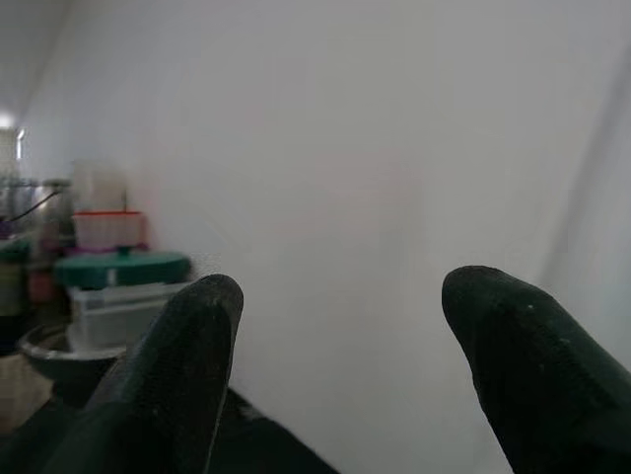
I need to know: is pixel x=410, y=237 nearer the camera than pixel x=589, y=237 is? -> no
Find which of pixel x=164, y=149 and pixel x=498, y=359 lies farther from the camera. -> pixel x=164, y=149
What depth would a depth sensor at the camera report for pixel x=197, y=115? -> 79.5 cm
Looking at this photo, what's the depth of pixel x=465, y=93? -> 40.4 cm
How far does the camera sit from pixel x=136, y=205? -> 94.5 cm
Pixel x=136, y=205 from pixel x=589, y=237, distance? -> 90.8 cm
